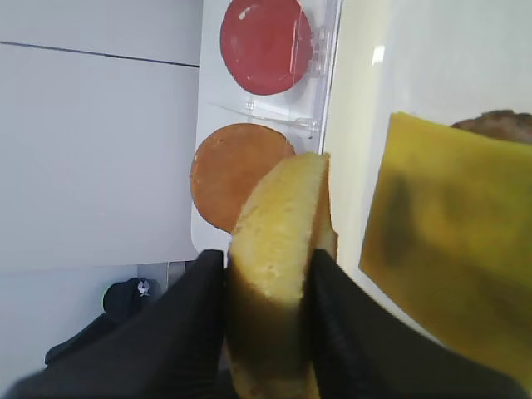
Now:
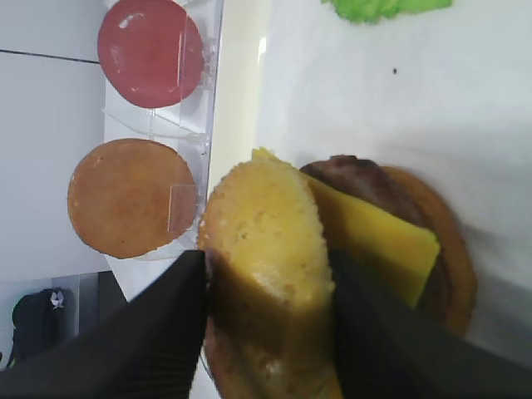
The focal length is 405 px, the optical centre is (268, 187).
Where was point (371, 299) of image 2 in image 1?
on the gripper
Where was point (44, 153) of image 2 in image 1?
[143, 149]
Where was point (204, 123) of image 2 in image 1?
[310, 109]
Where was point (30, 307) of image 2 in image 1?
[118, 294]
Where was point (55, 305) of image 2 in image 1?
[141, 293]
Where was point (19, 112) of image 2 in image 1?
[123, 111]
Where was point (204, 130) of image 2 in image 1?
[310, 116]
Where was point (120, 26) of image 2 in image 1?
[240, 17]
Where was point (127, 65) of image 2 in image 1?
[245, 55]
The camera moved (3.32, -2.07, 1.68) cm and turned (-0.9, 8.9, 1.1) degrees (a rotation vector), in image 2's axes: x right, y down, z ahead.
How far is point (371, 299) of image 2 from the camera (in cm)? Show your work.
Same point in image 1: it moves with the camera, so can't triangulate
Estimated depth ≈ 8.7 cm
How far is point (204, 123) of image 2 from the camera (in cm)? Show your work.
Same point in image 1: (310, 109)
Lens distortion: small
With the camera's turn undone = (310, 109) rotated by (0.9, -8.9, -1.1) degrees = (245, 102)
Parallax in x = 245 - 204 = 41 px
Pixels from centre = 245 - 268 = -23 px
Depth = (focal length · move right - pixels from centre · move ahead) / parallax = (405 · 3.32 - (-23) · 1.68) / 41 = (1344.6 - (-38.64)) / 41 = 1383.24 / 41 = 33.7 cm
